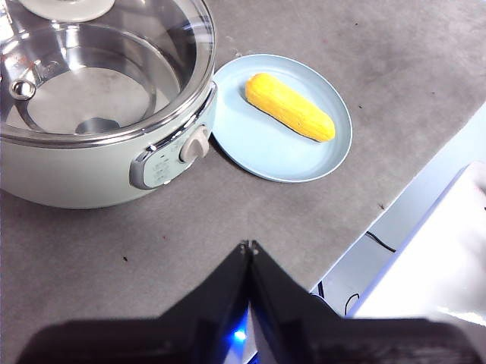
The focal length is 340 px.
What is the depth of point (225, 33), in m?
0.52
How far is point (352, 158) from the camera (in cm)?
47.2
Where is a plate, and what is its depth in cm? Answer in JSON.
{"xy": [266, 152], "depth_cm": 43.5}
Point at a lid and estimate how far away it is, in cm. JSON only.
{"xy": [152, 52], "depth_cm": 39.6}
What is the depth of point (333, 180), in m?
0.45
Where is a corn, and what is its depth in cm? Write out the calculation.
Position in the image: (289, 108)
Opposite edges: (246, 80), (335, 135)
Size in the image = sqrt((335 - 246)^2 + (135 - 80)^2) = 105 px
Real size ≈ 13.7 cm
Depth = focal length * real size / size in the image = 340 * 13.7 / 105 = 44.4 cm
